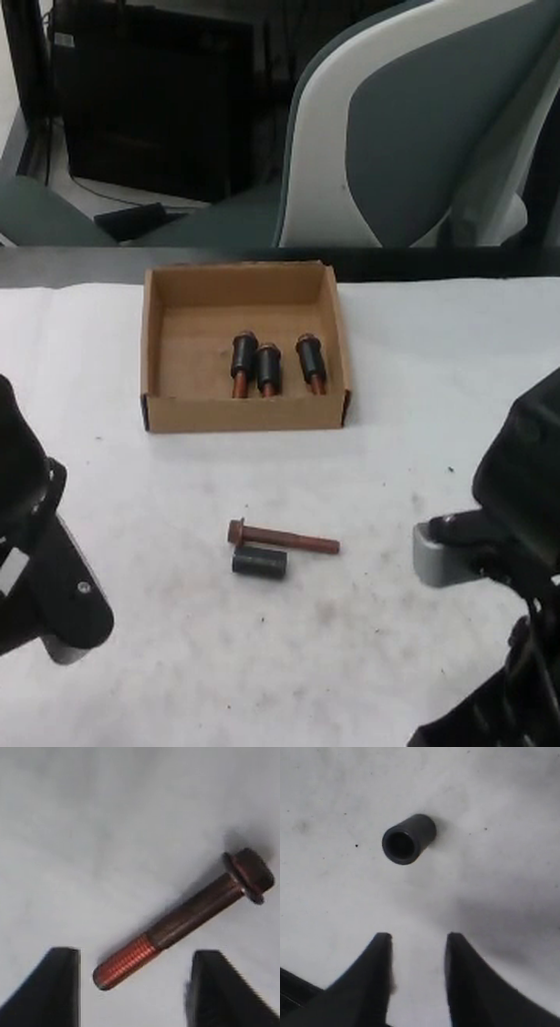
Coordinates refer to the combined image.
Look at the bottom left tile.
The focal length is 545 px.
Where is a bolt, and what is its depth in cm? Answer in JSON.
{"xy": [187, 919], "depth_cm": 18.3}
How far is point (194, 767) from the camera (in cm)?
17.4
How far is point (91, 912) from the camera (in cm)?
19.2
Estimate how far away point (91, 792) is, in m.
0.177
